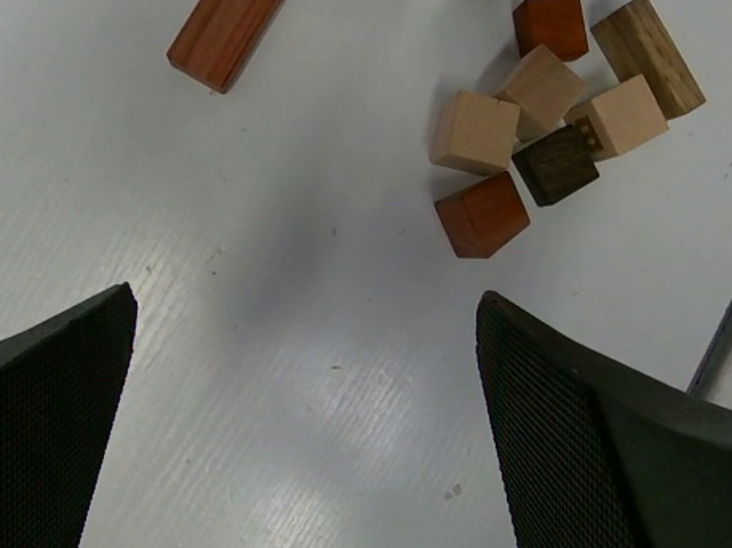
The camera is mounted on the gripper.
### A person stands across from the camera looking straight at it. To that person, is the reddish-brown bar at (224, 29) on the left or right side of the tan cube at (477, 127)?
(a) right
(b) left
a

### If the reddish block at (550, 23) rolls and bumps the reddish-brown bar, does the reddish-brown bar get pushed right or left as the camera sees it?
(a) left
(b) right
a

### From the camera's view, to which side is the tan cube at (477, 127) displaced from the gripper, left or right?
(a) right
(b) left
a

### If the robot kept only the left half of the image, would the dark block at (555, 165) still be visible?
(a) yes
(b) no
b

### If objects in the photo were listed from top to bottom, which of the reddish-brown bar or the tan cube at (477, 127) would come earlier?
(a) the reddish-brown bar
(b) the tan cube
a

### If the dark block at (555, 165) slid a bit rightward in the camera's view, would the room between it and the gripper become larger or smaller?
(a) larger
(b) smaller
a

